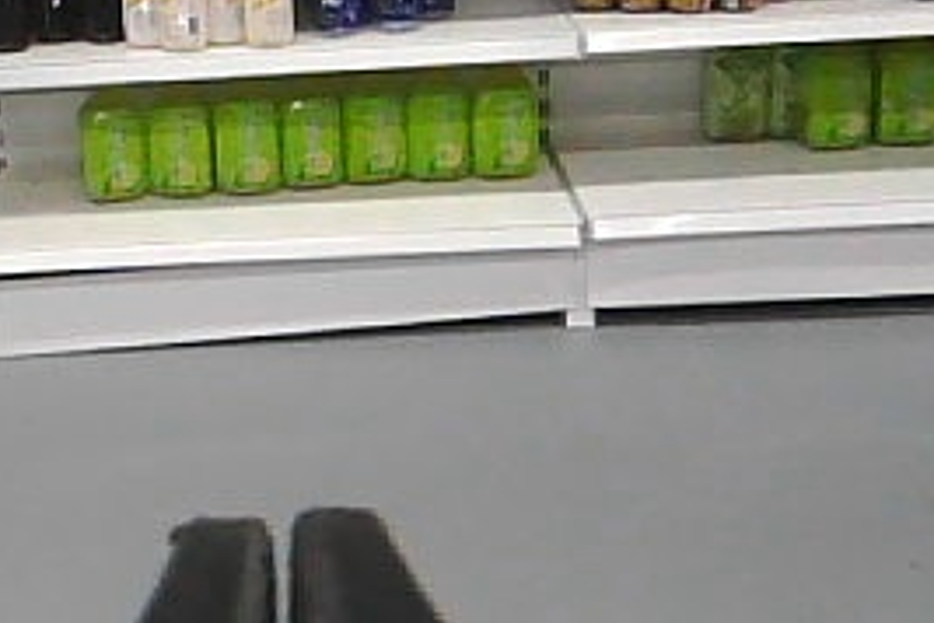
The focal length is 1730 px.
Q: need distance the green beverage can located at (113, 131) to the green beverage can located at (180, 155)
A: 10.5 cm
